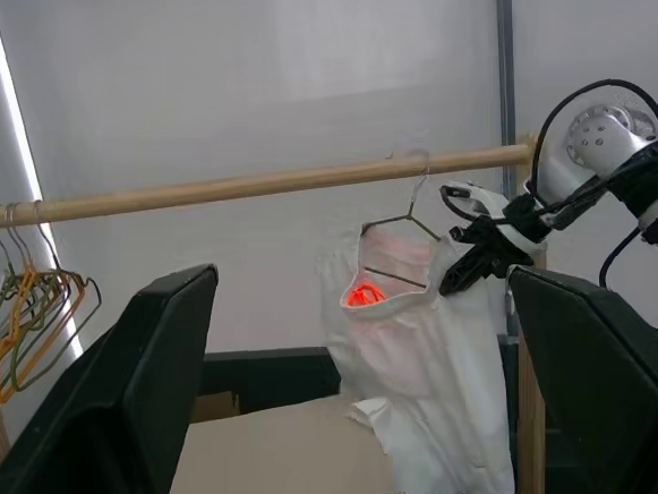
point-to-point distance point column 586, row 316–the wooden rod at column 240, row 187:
56.9 centimetres
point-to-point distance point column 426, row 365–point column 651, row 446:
50.5 centimetres
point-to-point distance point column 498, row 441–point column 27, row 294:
61.8 centimetres
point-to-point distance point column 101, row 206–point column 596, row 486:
63.4 centimetres
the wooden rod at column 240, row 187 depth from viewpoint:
61.5 centimetres
